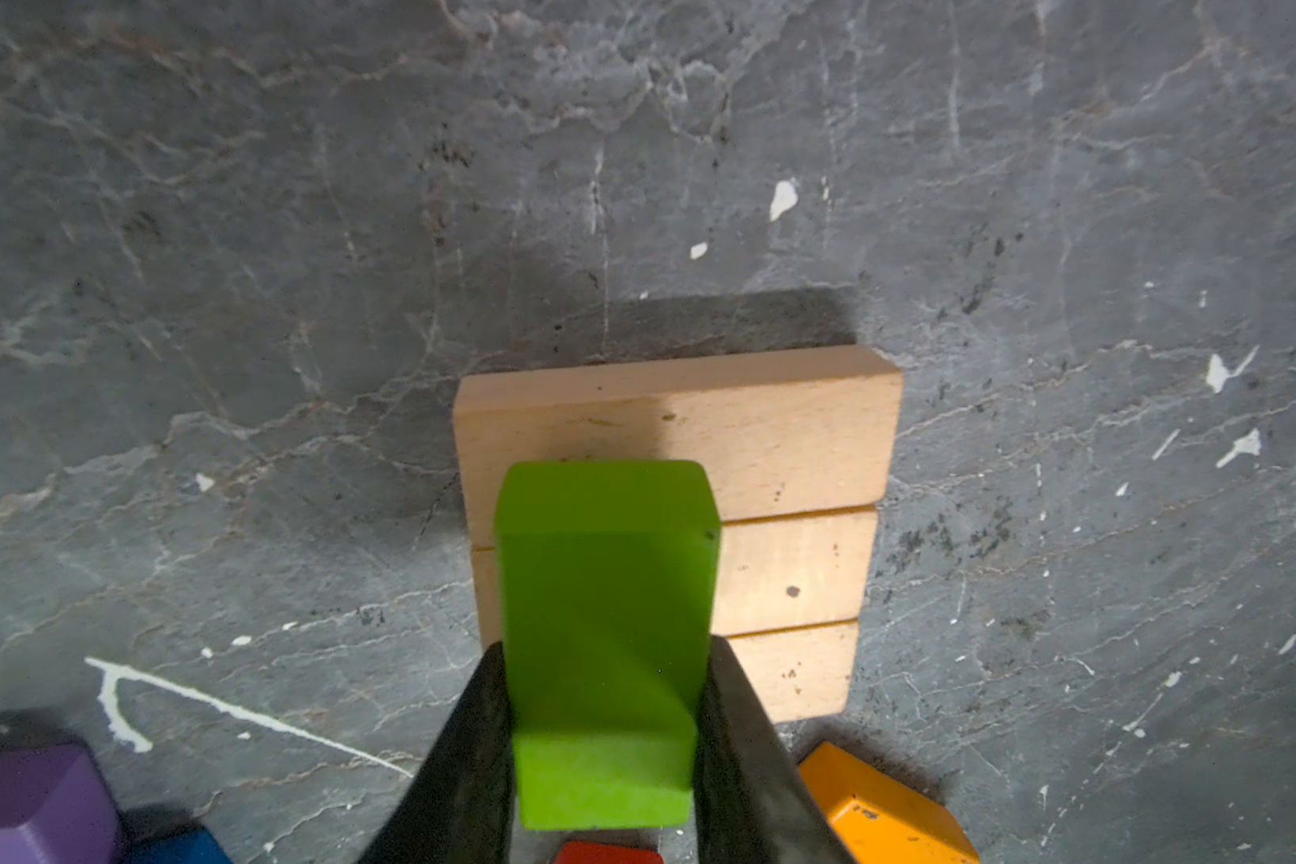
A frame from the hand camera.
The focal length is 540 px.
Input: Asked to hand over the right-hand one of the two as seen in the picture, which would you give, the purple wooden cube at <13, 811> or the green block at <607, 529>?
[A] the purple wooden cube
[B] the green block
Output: B
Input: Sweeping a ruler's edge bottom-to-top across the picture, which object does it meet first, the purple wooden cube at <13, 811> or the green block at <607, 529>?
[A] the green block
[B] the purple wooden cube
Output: B
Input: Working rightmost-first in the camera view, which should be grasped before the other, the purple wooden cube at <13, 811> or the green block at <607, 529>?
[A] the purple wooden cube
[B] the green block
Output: B
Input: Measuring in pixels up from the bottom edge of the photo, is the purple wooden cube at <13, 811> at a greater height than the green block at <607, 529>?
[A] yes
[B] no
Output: B
